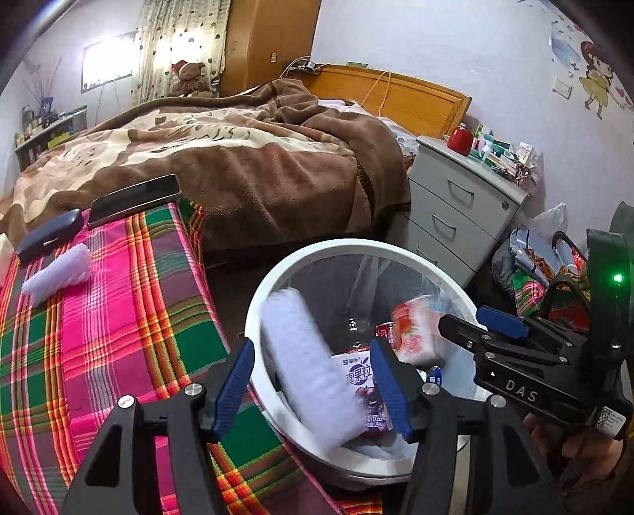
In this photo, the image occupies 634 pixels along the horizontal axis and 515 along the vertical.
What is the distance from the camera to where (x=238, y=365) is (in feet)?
0.304

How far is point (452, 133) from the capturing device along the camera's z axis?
1.863 feet

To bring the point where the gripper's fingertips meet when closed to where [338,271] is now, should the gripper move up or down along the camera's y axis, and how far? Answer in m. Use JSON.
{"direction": "up", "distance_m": 0.043}

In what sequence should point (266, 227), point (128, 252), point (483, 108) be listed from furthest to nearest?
point (483, 108) > point (266, 227) > point (128, 252)

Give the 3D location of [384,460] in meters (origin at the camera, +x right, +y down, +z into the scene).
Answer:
(0.045, 0.116, 0.119)

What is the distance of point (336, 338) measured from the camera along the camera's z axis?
0.916 ft

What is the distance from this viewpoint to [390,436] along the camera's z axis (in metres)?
0.187

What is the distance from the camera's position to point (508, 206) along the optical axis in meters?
0.495

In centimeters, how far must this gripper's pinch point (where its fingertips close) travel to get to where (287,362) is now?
4.4

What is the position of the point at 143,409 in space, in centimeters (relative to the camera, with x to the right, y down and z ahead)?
(-6.1, 4.7, 6.2)

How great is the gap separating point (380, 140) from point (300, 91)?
907mm

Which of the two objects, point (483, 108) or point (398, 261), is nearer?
point (398, 261)

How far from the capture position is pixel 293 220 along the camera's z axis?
0.608m

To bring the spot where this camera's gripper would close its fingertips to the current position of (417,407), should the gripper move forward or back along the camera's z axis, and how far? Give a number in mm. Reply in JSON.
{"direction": "back", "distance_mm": 61}

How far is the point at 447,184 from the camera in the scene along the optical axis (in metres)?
0.634

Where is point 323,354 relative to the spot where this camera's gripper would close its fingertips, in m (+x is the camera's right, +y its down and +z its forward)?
(0.007, 0.019, 0.036)

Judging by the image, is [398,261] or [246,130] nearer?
[398,261]

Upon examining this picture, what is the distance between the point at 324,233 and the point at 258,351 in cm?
56.3

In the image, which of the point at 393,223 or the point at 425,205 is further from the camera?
the point at 393,223

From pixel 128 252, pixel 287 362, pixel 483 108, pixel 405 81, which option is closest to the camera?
pixel 287 362

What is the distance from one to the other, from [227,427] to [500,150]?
3.169ft

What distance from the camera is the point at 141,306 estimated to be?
175 millimetres

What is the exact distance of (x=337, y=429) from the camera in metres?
0.128

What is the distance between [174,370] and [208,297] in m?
0.075

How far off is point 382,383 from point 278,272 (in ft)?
0.484

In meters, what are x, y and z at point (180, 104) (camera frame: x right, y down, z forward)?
(-0.757, -0.981, 0.959)

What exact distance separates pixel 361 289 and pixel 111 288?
28.5cm
